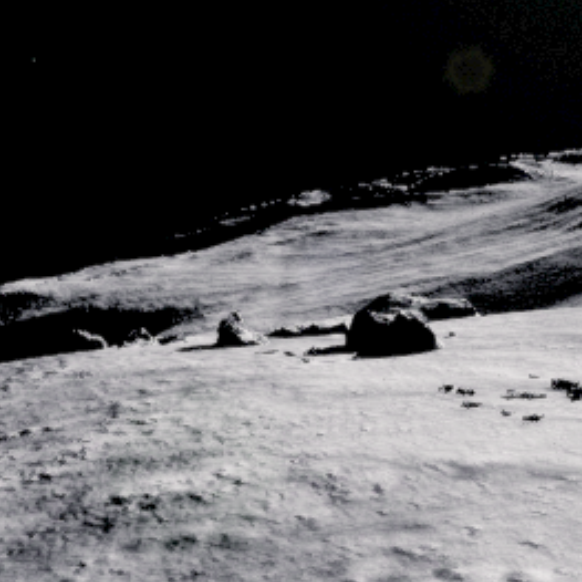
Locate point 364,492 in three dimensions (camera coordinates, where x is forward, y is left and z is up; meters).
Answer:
(17.08, -1.83, -4.42)

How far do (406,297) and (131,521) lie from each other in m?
59.8

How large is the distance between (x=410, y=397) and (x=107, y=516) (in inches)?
485

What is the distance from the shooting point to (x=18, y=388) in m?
46.1

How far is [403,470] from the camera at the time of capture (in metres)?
18.1

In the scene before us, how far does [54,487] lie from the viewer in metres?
23.1

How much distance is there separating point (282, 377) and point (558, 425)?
15650 millimetres

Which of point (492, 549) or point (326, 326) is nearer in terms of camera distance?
point (492, 549)

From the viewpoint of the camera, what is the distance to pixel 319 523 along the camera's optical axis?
15.7 metres

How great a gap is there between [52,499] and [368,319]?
28028 millimetres

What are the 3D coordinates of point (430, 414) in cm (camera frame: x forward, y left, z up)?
(2411, -480, -398)

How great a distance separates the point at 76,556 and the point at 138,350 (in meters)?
40.7

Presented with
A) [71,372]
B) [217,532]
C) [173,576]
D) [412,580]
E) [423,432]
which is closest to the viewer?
[412,580]

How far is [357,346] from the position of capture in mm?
46932

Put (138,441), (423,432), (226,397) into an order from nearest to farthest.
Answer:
(423,432)
(138,441)
(226,397)

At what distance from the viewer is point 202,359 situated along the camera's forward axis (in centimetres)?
4497

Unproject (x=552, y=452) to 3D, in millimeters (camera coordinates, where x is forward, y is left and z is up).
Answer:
(18365, -6813, -4089)

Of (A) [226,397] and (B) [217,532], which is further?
(A) [226,397]

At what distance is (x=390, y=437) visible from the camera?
70.5ft

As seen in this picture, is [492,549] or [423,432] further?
[423,432]

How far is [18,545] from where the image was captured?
1884 cm

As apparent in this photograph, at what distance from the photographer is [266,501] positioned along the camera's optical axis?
58.2ft

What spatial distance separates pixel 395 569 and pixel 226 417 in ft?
49.7
